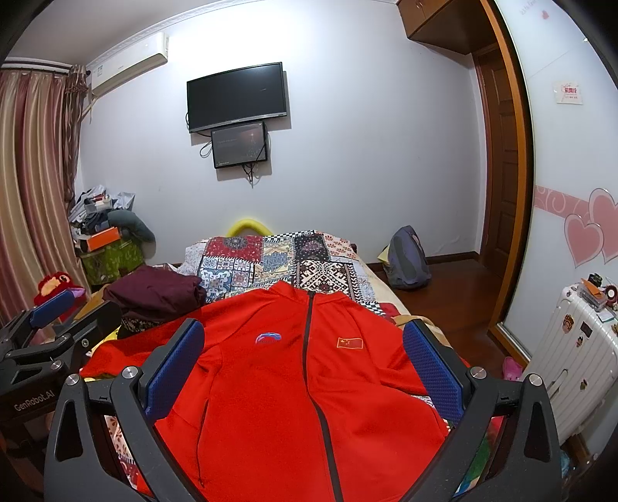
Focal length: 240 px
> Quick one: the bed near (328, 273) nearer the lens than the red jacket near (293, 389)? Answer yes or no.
No.
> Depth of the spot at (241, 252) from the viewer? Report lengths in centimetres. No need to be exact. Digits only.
100
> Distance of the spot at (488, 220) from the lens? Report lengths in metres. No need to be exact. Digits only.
1.64
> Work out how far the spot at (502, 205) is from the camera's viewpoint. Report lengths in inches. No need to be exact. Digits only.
56
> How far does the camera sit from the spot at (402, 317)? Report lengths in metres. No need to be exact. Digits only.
0.58
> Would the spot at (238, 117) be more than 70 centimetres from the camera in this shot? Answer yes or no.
Yes.
